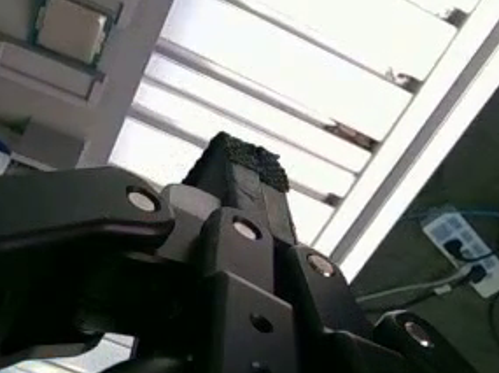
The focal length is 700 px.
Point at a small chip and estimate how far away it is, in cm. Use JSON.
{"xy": [69, 28], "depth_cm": 34.3}
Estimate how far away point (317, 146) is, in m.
0.390
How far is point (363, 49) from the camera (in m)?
0.359
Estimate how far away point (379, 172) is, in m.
0.396
